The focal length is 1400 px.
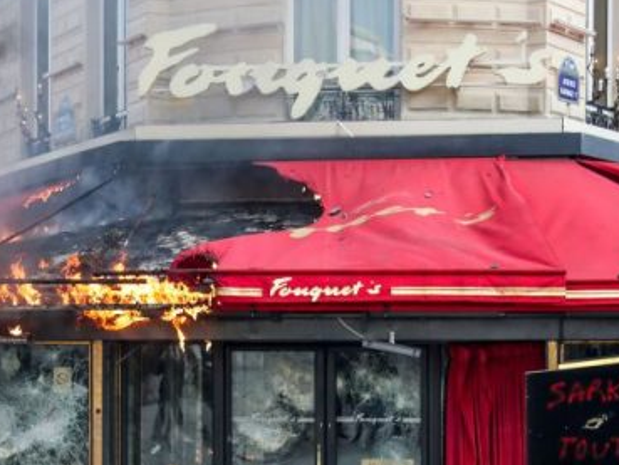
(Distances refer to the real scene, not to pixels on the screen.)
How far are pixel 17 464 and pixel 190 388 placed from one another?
1.64 meters

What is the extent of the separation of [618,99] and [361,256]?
4664 millimetres

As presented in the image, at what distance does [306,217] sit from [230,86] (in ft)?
5.20

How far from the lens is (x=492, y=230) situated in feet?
38.7

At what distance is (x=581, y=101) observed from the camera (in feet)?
45.3

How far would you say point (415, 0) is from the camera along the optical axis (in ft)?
44.3

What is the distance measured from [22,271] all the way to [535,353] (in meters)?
4.47

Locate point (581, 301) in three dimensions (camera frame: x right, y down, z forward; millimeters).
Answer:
(2180, 555, 11368)

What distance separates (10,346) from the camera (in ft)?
39.9

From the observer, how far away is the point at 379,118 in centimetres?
1341

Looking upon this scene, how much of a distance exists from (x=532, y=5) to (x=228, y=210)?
3511 millimetres

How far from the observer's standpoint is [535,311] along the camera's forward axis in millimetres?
11393

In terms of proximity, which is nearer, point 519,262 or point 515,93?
point 519,262

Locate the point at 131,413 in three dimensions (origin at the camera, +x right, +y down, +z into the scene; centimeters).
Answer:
(-157, 160, 1223)

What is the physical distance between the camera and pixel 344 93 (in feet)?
44.1

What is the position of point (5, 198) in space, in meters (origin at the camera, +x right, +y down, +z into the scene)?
(-3.49, -0.39, 15.93)

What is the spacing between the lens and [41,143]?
641 inches

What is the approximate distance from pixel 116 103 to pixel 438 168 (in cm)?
394

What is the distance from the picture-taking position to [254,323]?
458 inches

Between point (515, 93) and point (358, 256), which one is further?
point (515, 93)
